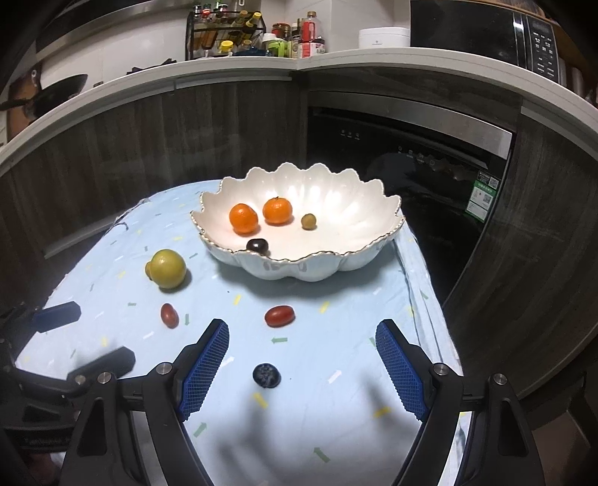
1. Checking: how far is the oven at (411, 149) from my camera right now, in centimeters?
39.2
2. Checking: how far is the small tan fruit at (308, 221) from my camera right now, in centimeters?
33.2
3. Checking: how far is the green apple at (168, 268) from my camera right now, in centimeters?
23.1
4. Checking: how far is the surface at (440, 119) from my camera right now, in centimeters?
30.3
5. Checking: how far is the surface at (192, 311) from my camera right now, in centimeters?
22.8
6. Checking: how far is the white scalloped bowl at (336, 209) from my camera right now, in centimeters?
37.7
